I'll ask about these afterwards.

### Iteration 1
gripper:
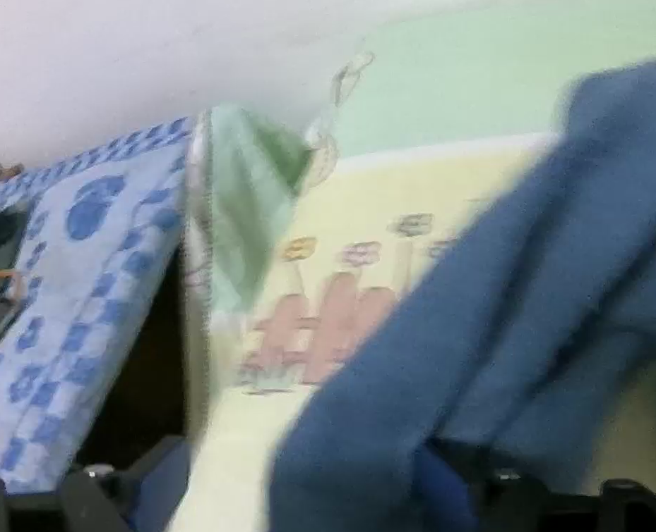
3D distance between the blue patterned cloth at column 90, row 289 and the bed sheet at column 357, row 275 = 0.233 m

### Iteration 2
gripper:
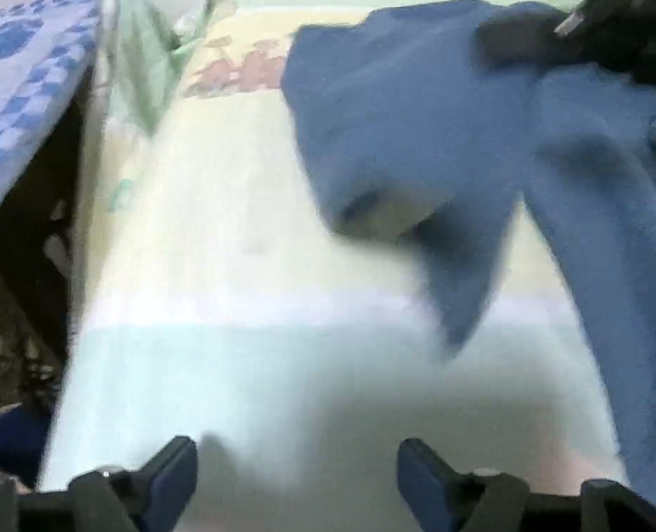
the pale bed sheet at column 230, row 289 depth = 0.217 m
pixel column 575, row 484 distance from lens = 0.165 m

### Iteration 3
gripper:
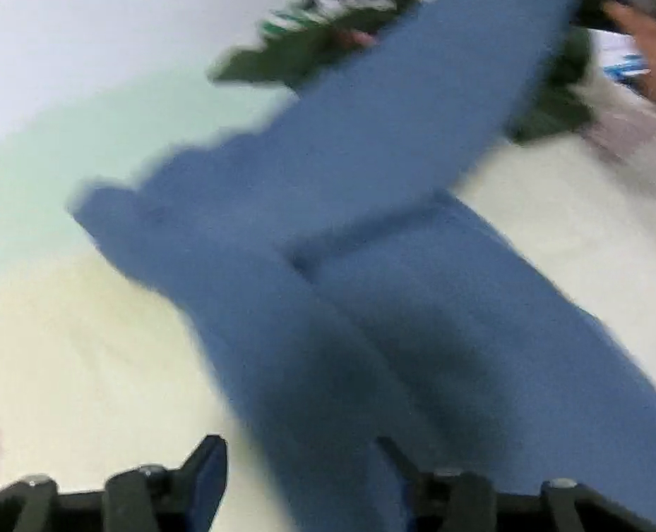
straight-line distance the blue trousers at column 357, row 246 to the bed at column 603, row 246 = 0.174 m
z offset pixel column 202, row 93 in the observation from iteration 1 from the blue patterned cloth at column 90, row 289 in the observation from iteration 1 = 0.178 m
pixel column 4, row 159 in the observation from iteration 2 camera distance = 0.314 m

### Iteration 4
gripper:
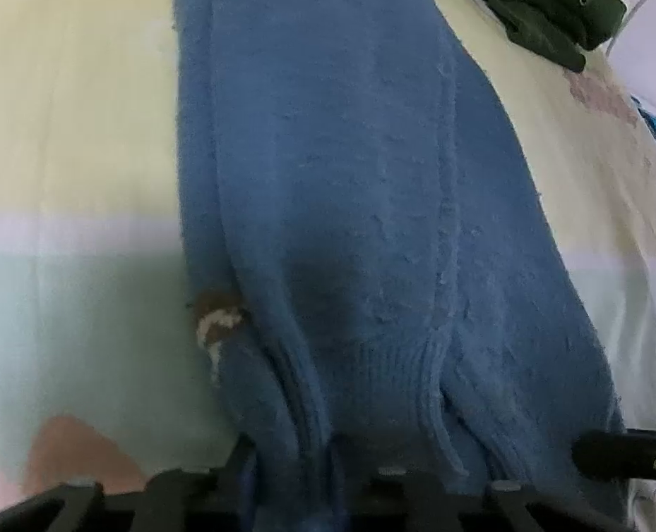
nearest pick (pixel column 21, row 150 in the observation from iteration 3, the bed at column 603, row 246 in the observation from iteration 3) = The bed at column 603, row 246 in the observation from iteration 3
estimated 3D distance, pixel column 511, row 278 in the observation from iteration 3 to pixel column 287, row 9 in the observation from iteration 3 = 0.431 m
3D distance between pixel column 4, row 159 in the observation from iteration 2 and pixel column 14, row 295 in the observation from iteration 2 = 0.171 m
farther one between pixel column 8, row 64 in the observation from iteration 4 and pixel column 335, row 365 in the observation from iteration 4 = Pixel column 8, row 64 in the observation from iteration 4
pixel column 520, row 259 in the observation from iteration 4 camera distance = 0.241 m
